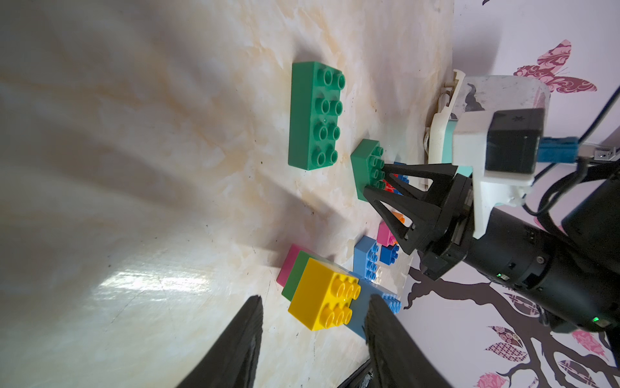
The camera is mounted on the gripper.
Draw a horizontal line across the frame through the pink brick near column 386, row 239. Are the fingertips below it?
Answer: Yes.
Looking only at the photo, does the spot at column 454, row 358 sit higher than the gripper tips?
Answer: No.
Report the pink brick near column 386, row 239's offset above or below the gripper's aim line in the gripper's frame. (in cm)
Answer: Move the gripper 14.0 centimeters down.
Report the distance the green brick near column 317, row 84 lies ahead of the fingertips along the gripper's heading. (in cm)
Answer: It's 8.3 centimeters.
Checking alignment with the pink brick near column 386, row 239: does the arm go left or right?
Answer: Right.
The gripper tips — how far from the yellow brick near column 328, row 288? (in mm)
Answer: Roughly 27 millimeters.
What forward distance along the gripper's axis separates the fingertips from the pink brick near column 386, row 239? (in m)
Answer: 0.213 meters ahead.
